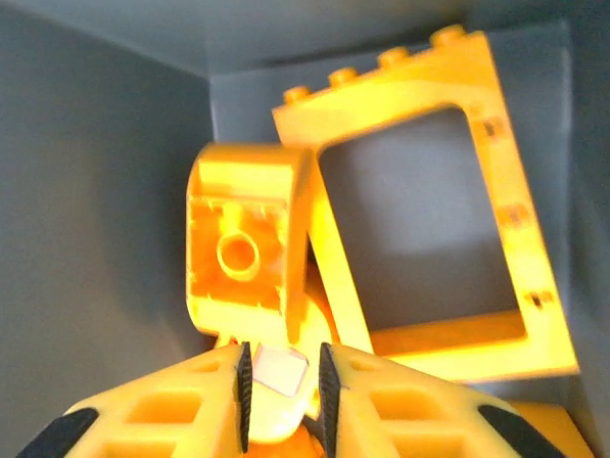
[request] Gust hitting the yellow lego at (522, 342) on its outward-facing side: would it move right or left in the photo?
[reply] Left
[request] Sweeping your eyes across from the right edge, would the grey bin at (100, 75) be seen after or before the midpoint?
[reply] After
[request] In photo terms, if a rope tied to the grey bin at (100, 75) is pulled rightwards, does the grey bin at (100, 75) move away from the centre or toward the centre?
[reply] Toward the centre
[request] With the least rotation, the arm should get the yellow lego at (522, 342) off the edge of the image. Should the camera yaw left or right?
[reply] Left
